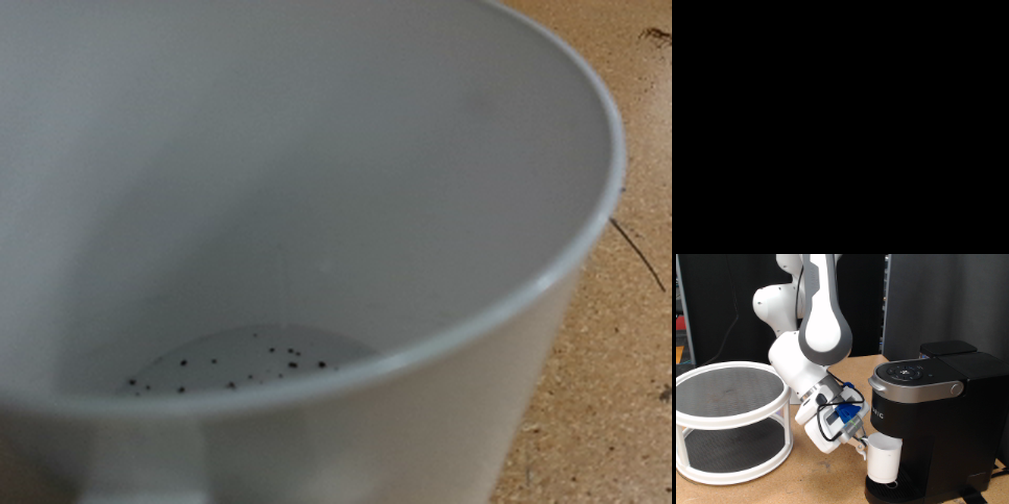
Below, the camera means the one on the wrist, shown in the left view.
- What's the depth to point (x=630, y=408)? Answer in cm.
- Around 20.4 cm.
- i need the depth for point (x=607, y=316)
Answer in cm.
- Around 23.5 cm.
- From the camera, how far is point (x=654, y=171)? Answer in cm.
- Around 31.7 cm.
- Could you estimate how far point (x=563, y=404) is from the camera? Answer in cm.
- Around 20.2 cm.
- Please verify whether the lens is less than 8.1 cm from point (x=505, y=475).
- No.
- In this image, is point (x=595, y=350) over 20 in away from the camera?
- No.
